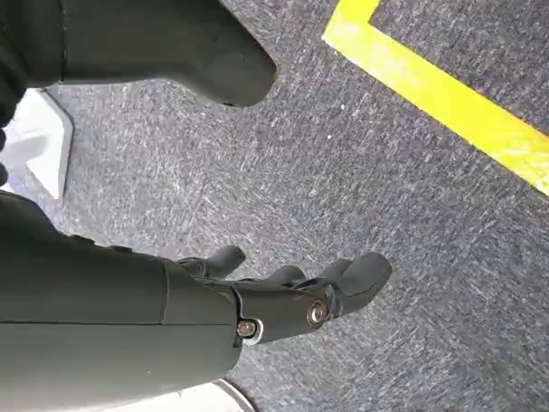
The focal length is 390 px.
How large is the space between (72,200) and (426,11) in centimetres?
121.2

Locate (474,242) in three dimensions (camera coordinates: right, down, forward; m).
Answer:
(0.308, 0.056, 0.594)

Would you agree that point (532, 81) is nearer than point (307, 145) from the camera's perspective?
Yes

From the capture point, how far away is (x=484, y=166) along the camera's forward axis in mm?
557

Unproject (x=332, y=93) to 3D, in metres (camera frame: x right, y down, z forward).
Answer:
(0.099, -0.192, 0.667)

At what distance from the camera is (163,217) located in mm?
1052

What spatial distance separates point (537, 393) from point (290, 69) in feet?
2.200

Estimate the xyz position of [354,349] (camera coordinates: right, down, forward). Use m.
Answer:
(0.164, 0.293, 0.797)

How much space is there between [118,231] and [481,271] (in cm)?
100.0

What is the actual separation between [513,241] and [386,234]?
19.3 cm

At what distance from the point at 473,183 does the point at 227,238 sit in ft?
1.801

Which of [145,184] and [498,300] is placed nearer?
[498,300]

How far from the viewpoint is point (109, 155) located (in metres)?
1.118

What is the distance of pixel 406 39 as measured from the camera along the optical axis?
57.2 centimetres

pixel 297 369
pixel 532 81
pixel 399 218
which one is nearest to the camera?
pixel 532 81

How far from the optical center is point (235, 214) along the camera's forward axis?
0.889 meters

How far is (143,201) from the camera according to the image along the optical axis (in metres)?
1.088

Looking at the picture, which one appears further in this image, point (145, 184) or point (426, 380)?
point (145, 184)

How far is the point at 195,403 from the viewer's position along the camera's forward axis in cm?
110.5

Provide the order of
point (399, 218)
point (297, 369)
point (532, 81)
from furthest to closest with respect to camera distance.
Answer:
point (297, 369) > point (399, 218) > point (532, 81)

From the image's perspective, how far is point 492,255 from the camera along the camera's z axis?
58.4 cm

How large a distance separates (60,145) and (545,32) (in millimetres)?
1249

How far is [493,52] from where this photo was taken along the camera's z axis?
511 millimetres
